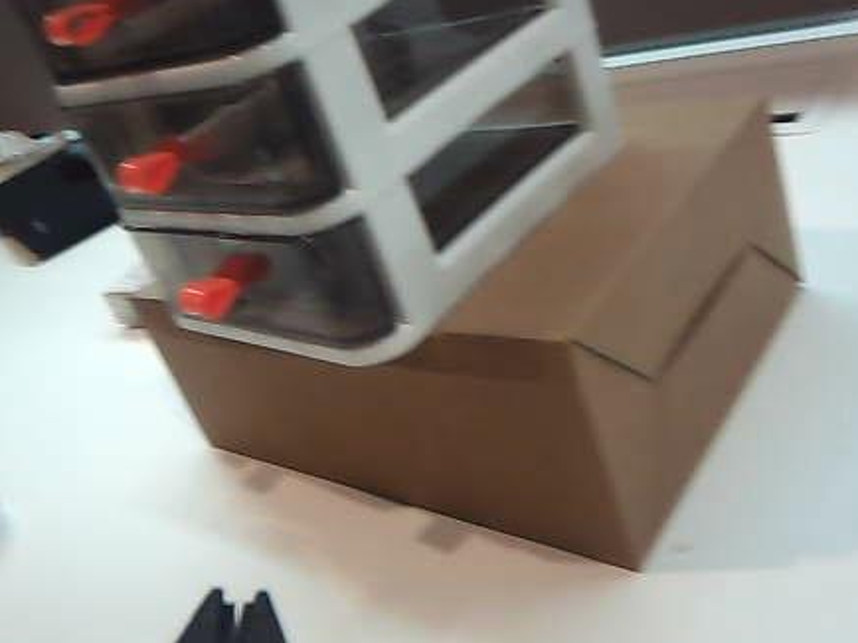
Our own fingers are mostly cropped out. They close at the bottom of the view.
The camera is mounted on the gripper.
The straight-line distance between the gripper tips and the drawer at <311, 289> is 0.202 metres.
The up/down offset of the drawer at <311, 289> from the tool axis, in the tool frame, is 0.076 metres down.
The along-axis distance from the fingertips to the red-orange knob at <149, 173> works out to 0.210 metres.
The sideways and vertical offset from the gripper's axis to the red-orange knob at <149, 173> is 0.054 metres to the left and 0.045 metres down.
